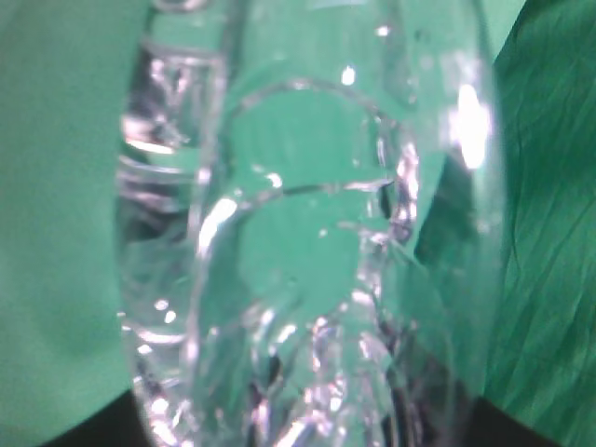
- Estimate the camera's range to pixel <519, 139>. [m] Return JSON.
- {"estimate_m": 0.431}
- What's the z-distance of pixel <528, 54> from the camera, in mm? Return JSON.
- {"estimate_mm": 457}
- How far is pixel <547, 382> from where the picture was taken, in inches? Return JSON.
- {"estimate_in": 14.2}
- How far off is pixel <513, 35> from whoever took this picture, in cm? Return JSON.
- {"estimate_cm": 47.0}
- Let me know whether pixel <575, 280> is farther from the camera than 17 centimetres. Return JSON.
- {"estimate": true}
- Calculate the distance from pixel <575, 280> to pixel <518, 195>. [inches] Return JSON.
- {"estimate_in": 3.3}
